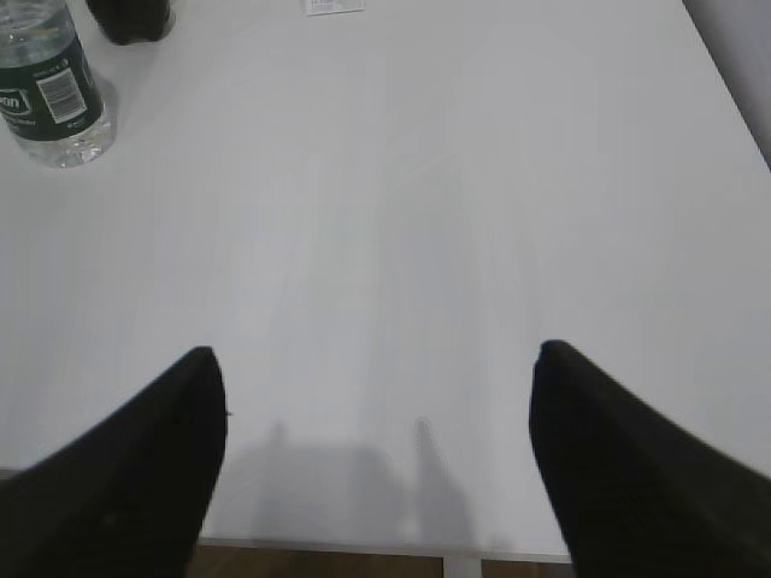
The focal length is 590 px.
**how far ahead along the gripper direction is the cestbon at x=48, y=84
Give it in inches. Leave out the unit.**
9.3

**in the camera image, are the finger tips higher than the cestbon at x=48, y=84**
no

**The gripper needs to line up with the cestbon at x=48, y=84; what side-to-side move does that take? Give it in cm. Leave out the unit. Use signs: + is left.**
17.4

